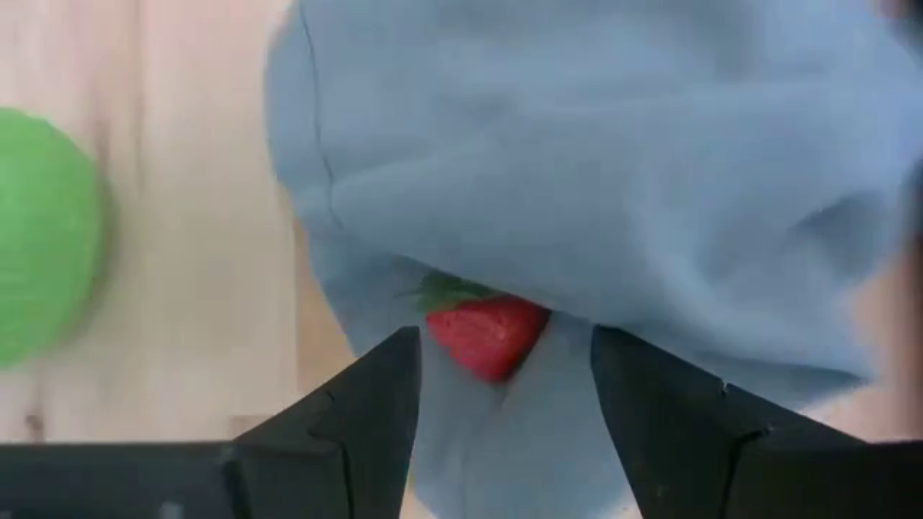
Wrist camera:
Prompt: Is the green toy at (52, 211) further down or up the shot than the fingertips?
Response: up

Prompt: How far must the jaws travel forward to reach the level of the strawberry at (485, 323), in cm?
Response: about 0.7 centimeters

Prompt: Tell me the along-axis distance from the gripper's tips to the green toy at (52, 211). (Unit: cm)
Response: about 1.0 centimeters

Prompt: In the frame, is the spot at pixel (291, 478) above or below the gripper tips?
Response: below

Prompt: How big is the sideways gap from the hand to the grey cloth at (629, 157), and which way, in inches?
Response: right: 0.9 inches

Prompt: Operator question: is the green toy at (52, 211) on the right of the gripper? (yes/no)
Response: no

